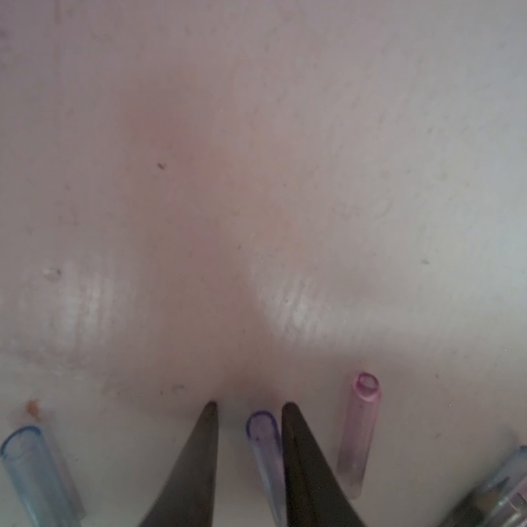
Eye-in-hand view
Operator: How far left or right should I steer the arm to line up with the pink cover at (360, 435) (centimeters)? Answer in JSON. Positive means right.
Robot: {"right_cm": 4.0}
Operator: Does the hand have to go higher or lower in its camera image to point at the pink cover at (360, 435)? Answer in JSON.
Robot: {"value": "down"}
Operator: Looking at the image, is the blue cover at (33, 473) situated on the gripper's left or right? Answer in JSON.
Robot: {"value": "left"}
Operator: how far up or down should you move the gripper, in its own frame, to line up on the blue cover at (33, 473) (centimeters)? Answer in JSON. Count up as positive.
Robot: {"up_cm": -0.6}
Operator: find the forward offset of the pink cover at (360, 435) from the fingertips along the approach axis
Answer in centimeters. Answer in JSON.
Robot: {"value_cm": 0.8}
